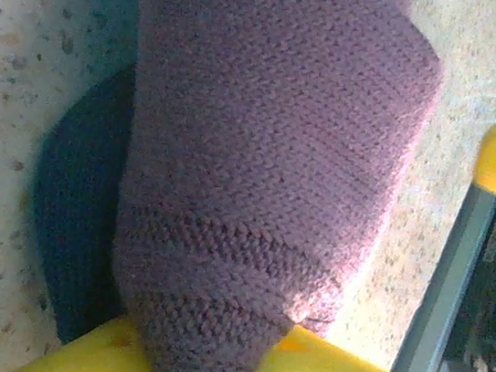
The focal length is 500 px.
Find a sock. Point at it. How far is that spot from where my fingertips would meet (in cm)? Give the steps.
Where the fingertips would meet: at (201, 348), depth ≈ 9.3 cm
Sock: at (287, 78), depth ≈ 7.1 cm
Forward = object depth - fingertip depth = 7.1 - 9.3 = -2.2 cm
Right of the fingertips ≈ 1.2 cm
Down from the fingertips ≈ -4.7 cm
Distance = √(forward² + right² + down²) = √((-2.2)² + 1.2² + (-4.7)²) = 5.3 cm
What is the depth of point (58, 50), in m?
0.096
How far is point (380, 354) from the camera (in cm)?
21.5
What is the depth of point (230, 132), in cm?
7.1
